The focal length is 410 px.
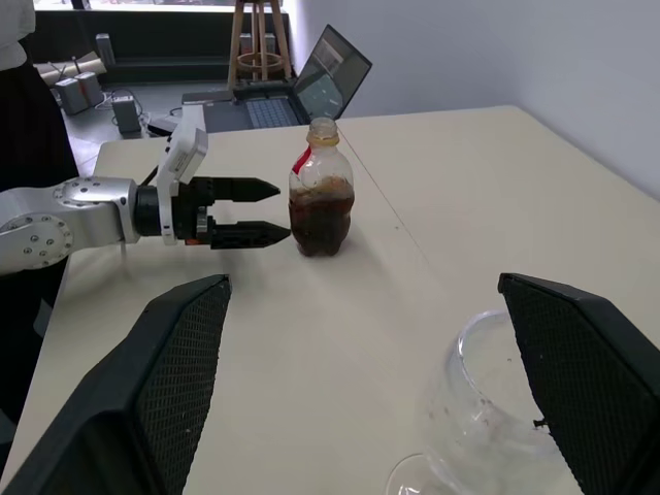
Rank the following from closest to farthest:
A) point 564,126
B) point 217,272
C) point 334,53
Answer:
point 217,272 → point 564,126 → point 334,53

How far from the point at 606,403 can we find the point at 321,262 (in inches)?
15.43

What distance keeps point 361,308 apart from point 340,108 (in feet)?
1.98

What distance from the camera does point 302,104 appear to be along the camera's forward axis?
3.338 feet

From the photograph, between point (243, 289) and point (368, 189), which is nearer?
point (243, 289)

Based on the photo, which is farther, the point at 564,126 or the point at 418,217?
the point at 564,126

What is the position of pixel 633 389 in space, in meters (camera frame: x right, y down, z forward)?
(0.047, 0.021, 0.061)

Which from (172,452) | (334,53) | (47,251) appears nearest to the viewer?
(172,452)

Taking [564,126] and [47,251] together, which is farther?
[564,126]

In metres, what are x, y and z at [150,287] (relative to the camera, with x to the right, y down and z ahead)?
(-0.179, 0.039, 0.417)

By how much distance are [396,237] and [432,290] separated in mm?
89

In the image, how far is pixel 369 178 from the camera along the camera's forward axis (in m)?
0.59

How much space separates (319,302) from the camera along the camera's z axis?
0.41m

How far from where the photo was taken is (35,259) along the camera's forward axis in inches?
13.42

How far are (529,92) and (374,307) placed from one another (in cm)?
61.8

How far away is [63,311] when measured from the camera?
39.3 centimetres

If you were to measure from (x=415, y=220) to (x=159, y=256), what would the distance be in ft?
1.02

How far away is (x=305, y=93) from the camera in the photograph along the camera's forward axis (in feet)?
3.35

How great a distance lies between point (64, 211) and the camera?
34.0 centimetres

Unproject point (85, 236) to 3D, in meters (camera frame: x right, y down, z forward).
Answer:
(-0.212, -0.011, 0.359)

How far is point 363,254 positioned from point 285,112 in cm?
69.2

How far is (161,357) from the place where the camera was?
64 millimetres

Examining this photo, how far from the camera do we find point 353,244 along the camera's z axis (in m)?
0.48
